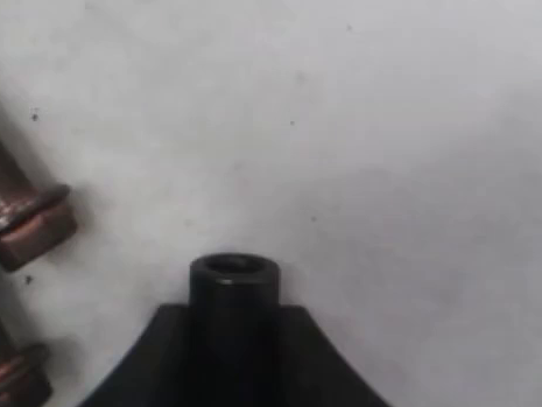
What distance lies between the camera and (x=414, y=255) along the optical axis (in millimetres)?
124

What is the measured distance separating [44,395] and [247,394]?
4.1cm

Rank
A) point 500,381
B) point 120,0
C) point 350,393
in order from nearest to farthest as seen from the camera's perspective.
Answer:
point 350,393, point 120,0, point 500,381

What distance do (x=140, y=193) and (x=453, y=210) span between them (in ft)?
0.215

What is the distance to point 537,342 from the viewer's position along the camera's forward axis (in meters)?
0.130

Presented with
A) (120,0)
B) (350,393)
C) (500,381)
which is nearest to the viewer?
(350,393)

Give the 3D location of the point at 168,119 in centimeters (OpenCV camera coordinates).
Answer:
(-2.1, -1.7, 11.3)

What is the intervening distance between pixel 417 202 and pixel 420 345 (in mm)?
31

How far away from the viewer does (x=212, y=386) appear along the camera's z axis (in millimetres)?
106

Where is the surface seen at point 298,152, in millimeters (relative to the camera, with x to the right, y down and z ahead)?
(6, -11, 117)

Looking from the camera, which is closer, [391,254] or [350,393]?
[350,393]

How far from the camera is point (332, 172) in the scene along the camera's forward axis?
0.119 m

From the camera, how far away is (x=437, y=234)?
124 mm

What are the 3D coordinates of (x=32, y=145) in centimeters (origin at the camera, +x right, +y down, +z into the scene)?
(-4.7, -1.2, 11.1)

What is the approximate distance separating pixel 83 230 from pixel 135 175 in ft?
0.051

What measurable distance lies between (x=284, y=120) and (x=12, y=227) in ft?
0.183

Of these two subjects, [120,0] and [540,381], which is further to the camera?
[540,381]

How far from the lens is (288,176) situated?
118mm

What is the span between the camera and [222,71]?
0.113 m

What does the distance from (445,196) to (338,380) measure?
0.169 ft

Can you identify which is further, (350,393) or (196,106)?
(196,106)

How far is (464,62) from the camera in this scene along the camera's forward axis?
0.118 m

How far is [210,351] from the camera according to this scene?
105 millimetres
